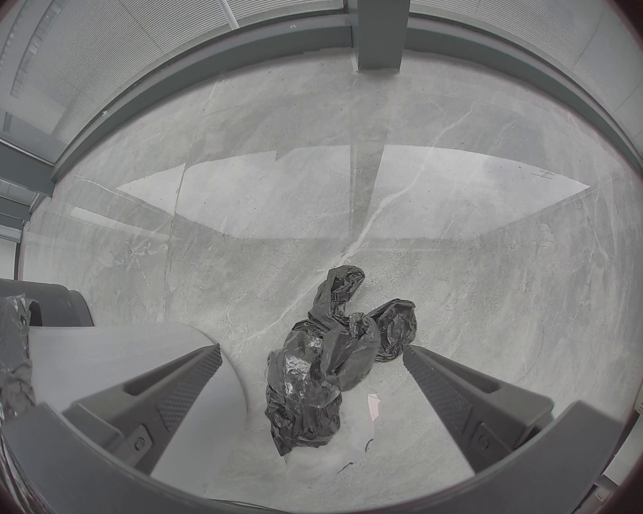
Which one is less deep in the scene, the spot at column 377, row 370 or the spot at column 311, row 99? the spot at column 377, row 370
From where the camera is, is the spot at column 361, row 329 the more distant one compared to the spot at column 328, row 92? no
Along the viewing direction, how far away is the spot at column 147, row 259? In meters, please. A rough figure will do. 0.23 m
